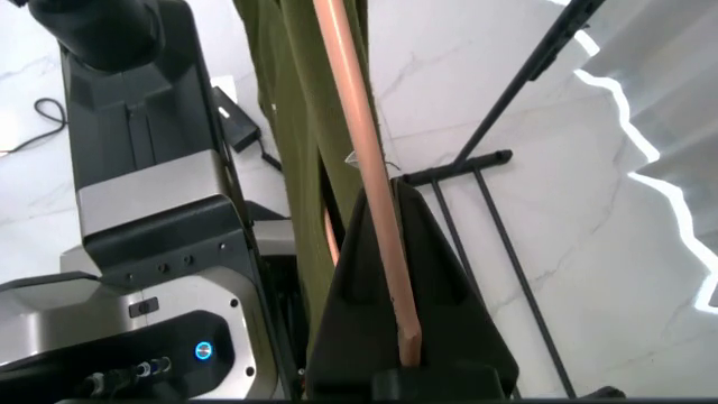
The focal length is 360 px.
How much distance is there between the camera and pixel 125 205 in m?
0.342

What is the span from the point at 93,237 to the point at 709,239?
4.825 ft

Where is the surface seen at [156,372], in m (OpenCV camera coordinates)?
(-0.174, 0.150, 0.313)

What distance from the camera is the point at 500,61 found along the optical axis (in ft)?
4.162

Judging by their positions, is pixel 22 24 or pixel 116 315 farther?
pixel 22 24

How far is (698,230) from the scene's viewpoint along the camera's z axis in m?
1.071

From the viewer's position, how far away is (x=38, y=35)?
117.2 cm

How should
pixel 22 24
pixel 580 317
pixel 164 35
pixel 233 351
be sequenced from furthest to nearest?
pixel 22 24 → pixel 580 317 → pixel 164 35 → pixel 233 351

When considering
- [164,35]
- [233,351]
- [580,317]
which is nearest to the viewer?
[233,351]

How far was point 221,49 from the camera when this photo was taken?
46.71 inches

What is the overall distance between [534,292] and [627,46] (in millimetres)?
833

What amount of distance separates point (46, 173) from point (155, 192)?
0.965m

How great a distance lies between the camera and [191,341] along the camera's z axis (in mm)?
333

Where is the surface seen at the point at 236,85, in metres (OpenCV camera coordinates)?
(-0.379, -0.364, 1.142)

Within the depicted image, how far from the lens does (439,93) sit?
1.211 m

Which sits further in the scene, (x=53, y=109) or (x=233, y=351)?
(x=53, y=109)

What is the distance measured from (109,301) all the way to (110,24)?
0.257 meters

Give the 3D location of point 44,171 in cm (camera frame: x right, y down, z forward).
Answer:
(-88.8, -8.5, 102.0)

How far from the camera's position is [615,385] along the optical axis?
0.951 m

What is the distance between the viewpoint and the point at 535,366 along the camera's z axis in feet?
3.121

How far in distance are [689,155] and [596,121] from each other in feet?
0.892

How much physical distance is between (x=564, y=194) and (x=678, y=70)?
1.533ft

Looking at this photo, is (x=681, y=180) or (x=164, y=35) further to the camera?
(x=681, y=180)
